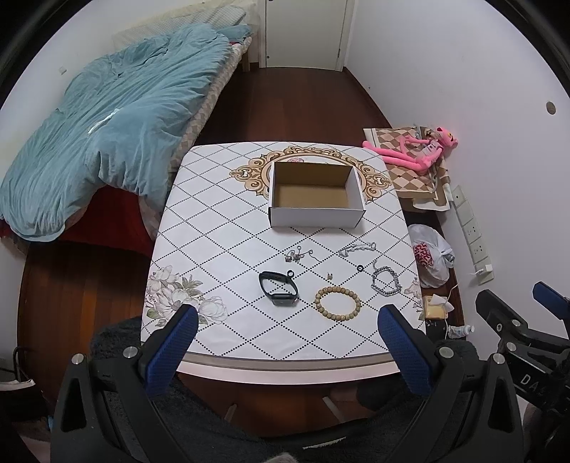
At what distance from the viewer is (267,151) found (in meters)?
0.547

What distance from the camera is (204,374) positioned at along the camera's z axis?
1.018 ft

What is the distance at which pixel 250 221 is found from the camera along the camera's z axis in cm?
45.0

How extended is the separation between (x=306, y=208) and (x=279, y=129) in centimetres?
111.0

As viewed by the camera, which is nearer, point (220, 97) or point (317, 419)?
point (317, 419)

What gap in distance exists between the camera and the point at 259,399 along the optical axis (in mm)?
636

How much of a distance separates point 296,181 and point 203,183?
0.224m

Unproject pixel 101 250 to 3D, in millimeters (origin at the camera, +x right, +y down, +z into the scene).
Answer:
(-974, 45, 845)

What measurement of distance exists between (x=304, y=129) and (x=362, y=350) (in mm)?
1319

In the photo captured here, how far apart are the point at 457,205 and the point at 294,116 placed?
1169 mm

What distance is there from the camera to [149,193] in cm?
42.9

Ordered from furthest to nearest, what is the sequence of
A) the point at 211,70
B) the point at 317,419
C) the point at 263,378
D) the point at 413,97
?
the point at 413,97 > the point at 211,70 > the point at 317,419 > the point at 263,378

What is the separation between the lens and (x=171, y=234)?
428mm

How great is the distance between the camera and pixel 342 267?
0.413 meters

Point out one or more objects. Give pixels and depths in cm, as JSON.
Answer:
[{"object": "cardboard box", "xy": [316, 194], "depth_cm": 48.2}, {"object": "plush toy", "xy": [413, 150], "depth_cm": 91.6}, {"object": "table", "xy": [221, 249], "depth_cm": 41.9}]

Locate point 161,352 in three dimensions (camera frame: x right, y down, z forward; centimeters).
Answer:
(-4.9, 4.4, 6.9)

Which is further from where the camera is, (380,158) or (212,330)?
(380,158)

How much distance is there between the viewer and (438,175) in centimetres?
82.2
